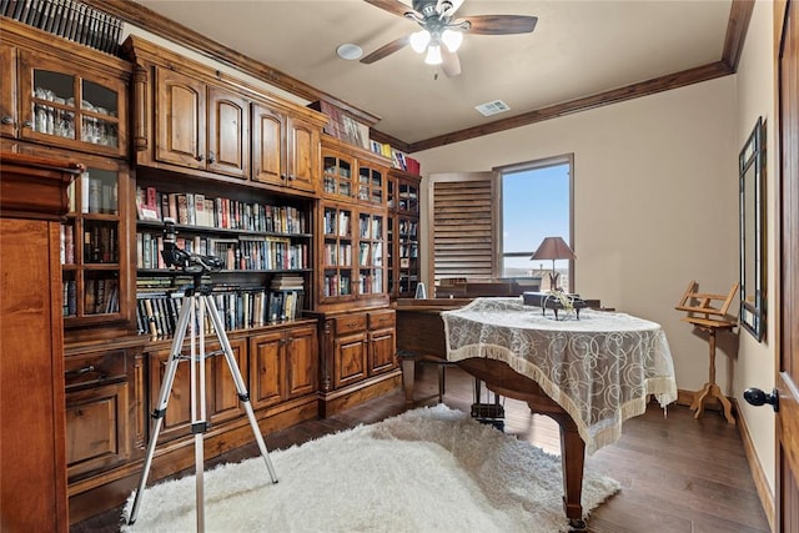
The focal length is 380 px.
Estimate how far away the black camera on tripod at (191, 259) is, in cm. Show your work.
Opposite edges: (163, 221), (222, 269)
Physical span ≈ 35.7 cm
Span in pixels = √((222 - 163)² + (269 - 221)²) = 76 px
Depth = focal length · physical span / span in pixels = 380 · 35.7 / 76 = 178.5 cm
